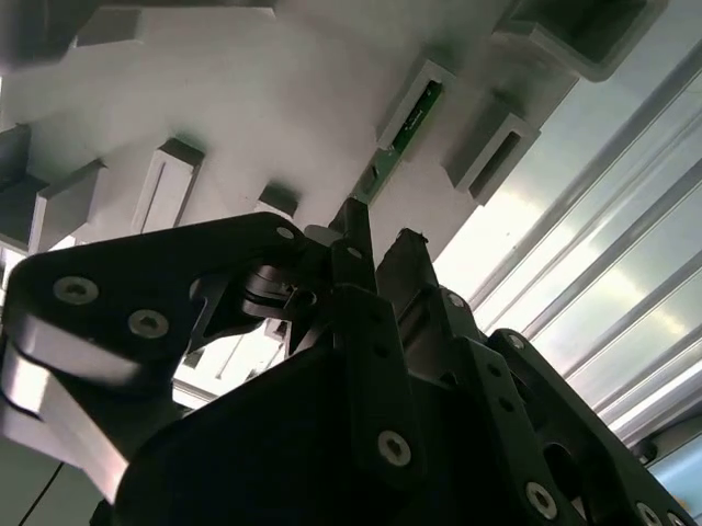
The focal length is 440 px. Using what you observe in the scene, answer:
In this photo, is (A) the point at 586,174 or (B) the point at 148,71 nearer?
(B) the point at 148,71

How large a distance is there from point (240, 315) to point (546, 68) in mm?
151

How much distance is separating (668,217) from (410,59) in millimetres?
146

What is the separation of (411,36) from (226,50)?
0.073 m

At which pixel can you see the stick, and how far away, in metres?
(412, 115), 0.164 metres

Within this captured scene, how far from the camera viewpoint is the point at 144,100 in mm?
182

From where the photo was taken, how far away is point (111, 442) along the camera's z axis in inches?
2.45

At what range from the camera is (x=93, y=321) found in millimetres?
68

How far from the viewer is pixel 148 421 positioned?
2.66 inches

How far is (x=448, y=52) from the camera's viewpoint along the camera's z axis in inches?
6.62

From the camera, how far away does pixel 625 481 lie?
0.084 meters

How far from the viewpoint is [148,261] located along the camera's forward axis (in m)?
0.084

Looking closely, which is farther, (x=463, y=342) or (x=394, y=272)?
(x=394, y=272)

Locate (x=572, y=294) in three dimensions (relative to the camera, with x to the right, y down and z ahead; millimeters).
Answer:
(119, 19, 231)

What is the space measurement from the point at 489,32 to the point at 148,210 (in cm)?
16.3

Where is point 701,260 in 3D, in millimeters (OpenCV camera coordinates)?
(178, 0, 217)

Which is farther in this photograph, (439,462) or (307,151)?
(307,151)

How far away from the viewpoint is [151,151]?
0.638ft
